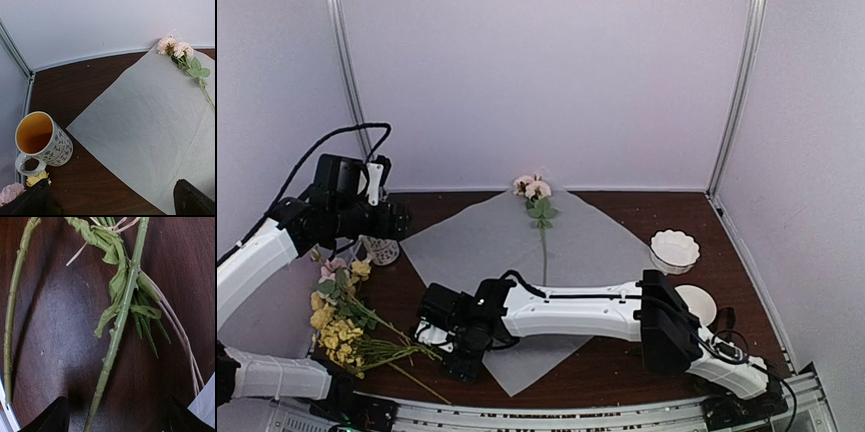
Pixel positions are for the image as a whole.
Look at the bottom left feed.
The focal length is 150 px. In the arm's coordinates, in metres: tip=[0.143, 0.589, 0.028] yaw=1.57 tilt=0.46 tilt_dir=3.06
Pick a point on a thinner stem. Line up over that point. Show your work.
Thinner stem: at (12, 315)
Going straight down, the gripper lands at: (115, 400)
Offset right in the image ≈ -0.065 m
Offset up in the image ≈ 0.060 m
Image right, in the arm's axes = (cos(yaw), sin(yaw)) = (cos(1.57), sin(1.57)) = (0.001, 1.000)
Image up, in the arm's axes = (-sin(yaw), cos(yaw)) = (-1.000, 0.001)
Move = offset right * image right + offset up * image up = -0.065 * (0.001, 1.000) + 0.060 * (-1.000, 0.001) = (-0.060, -0.065) m
Goal = tip + move = (0.143, 0.589) + (-0.060, -0.065) = (0.083, 0.524) m
Length of the move = sqrt((-0.060)^2 + (-0.065)^2) = 0.088 m
Lined up to begin with (within 0.02 m)? 0.088 >= 0.02, so no
